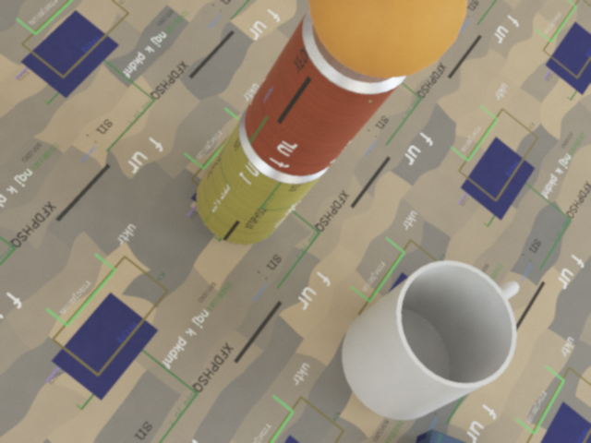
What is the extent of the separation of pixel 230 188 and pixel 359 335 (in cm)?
14.0

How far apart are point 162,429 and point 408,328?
7.95 inches

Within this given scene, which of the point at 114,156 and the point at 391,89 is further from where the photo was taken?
the point at 114,156

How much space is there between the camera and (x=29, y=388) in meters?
0.730

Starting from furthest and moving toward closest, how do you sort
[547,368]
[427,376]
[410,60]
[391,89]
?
[547,368] → [427,376] → [391,89] → [410,60]

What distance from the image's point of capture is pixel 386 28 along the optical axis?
548 millimetres

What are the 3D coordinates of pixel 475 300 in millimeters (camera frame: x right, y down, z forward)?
(126, 55, 781)

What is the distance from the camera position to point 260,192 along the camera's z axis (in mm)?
731

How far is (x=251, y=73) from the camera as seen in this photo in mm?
875

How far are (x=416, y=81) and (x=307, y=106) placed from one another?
31.0 cm

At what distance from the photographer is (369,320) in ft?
2.533

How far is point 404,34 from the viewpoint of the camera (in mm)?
550

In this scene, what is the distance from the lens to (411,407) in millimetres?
773

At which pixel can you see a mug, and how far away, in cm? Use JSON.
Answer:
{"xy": [439, 333], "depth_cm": 83.9}

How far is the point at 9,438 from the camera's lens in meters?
0.714

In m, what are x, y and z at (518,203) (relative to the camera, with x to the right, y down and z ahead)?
(0.182, -0.015, 0.912)

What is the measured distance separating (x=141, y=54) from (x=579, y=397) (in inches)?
16.84

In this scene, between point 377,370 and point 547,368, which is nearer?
point 377,370
